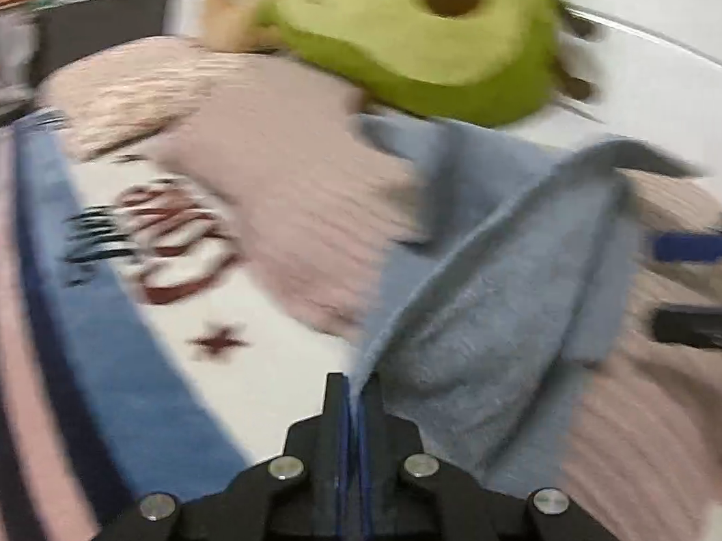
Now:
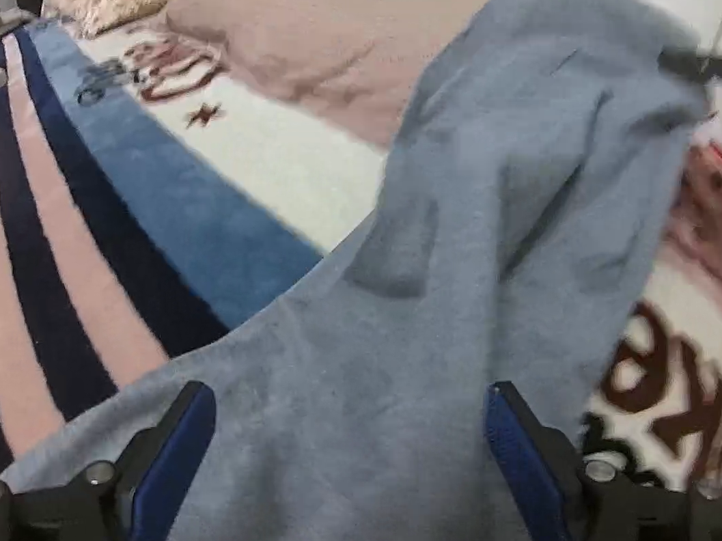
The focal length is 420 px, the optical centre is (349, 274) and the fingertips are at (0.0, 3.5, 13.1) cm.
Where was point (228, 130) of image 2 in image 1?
[249, 375]
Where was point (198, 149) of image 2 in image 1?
[211, 404]
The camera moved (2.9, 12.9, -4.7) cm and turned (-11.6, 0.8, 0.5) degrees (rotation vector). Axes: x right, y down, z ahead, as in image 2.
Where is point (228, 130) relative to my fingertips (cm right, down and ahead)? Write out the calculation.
In image 1: (249, 375)
Lens distortion: too large to triangulate
Estimated depth ≈ 31.6 cm
Right of the camera ≈ -9.8 cm
Down from the camera ≈ -11.7 cm
Offset = (right, down, depth) - fingertips = (-9.8, -11.7, 31.6) - (0.0, 3.5, 13.1) = (-9.8, -15.2, 18.5) cm
If I closed now, would that point be between the fingertips? no
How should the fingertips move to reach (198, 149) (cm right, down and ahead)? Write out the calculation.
In image 1: (211, 404)
Lens distortion: too large to triangulate
Estimated depth ≈ 30.0 cm
Right of the camera ≈ -11.7 cm
Down from the camera ≈ -9.7 cm
Offset = (right, down, depth) - fingertips = (-11.7, -9.7, 30.0) - (0.0, 3.5, 13.1) = (-11.7, -13.2, 16.9) cm
If I closed now, would that point be between the fingertips? no
